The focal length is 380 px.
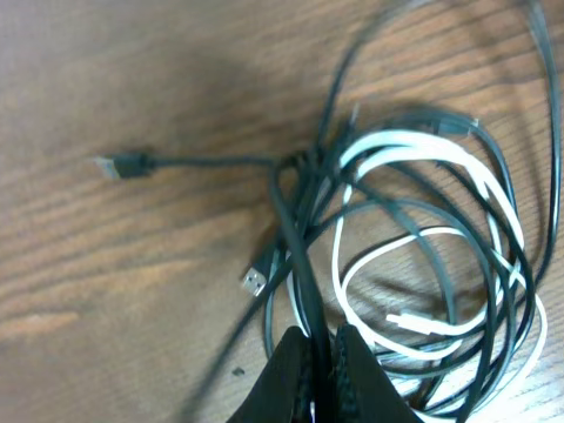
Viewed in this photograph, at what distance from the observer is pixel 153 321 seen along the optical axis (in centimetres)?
22.4

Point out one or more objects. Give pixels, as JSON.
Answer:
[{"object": "white cord", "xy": [424, 234]}, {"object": "black cable", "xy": [296, 276]}]

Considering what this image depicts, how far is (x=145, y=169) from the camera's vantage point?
0.764 ft

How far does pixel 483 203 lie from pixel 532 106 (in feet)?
0.224

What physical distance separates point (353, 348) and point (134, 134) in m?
0.202

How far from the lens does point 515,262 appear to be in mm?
204

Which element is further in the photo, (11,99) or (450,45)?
(11,99)

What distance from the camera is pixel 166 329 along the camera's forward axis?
22.2 centimetres

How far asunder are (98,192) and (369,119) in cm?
16.5

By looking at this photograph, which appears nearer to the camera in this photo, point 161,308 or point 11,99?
point 161,308

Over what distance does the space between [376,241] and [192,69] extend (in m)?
0.151

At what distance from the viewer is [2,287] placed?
9.25 inches

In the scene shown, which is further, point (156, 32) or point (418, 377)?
point (156, 32)

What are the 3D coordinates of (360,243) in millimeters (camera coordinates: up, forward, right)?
(-19, 216, 45)

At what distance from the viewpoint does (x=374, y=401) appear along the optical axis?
0.194ft

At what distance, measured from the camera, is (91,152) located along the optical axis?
23.8 cm

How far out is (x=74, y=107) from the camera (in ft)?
0.793

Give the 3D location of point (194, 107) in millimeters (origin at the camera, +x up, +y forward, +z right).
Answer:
(62, 234, -51)
